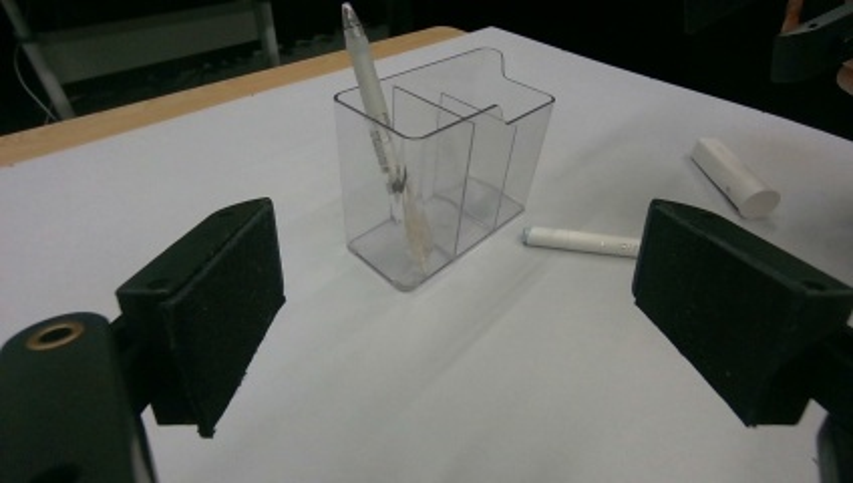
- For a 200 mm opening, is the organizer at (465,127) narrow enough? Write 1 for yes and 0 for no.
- 1
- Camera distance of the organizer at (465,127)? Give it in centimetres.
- It's about 21.2 cm away.
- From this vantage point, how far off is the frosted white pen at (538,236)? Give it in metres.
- The depth is 0.291 m.
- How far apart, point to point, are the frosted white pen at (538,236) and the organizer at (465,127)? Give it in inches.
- I'd say 4.3 in.
